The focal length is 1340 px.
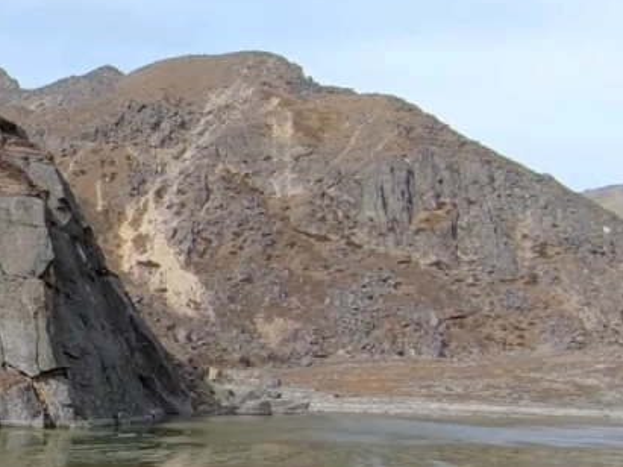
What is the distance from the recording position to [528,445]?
226 feet

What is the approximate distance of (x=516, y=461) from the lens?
57979 millimetres

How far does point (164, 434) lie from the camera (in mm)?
70777

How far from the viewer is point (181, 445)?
63.0 metres

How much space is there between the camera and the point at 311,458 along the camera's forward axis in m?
56.8
